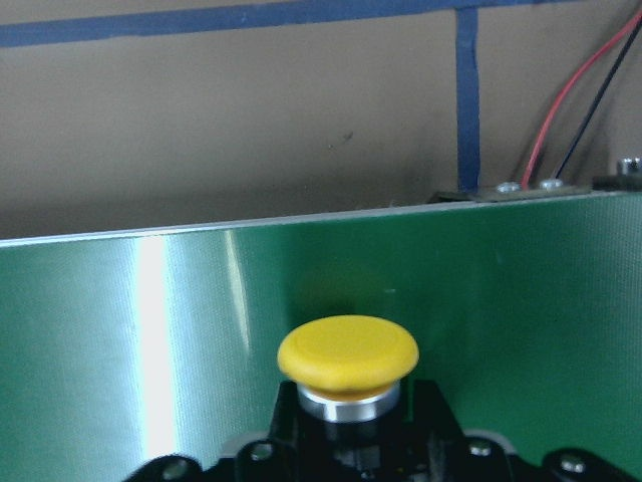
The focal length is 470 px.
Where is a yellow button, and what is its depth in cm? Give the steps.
Location: (348, 356)
Endpoints: (278, 357), (417, 357)
Apparent span = 417 − 278 = 139 px
Actual span ≈ 4.2 cm
Depth = focal length × actual span / apparent span = 470 × 4.2 / 139 = 14.2 cm
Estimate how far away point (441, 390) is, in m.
0.16
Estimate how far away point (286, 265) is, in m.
0.16
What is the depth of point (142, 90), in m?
0.22
